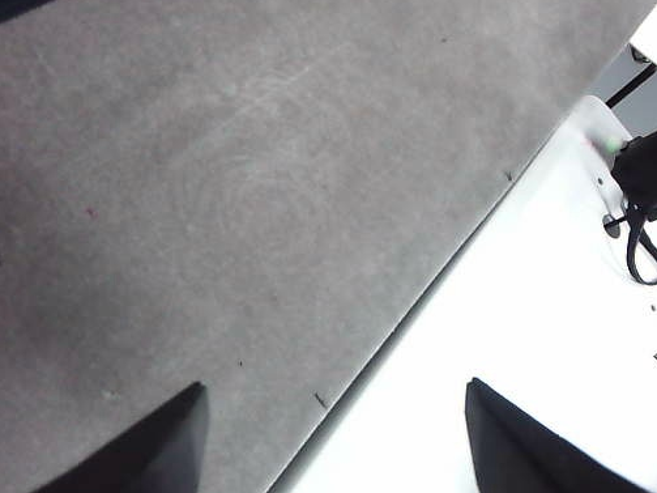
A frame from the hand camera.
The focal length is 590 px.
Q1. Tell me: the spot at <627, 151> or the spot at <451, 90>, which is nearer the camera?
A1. The spot at <451, 90>

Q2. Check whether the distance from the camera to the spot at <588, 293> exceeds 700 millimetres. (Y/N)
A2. N

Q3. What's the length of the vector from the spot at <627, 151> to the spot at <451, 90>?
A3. 171 millimetres

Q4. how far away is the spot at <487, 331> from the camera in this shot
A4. 362 millimetres

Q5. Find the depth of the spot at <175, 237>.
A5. 282 millimetres

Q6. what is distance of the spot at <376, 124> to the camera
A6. 367 millimetres

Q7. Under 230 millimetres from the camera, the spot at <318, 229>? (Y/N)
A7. N

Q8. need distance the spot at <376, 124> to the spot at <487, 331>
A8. 144 millimetres

